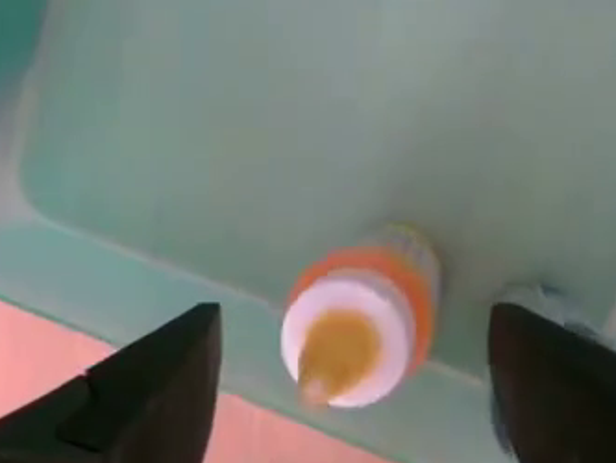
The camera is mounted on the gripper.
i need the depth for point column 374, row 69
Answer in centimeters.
22cm
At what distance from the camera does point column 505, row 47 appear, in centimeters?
20cm
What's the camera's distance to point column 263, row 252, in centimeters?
23cm
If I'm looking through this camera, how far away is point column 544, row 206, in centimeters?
20cm
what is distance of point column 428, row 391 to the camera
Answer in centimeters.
22cm
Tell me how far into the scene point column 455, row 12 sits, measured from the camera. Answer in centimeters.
21cm
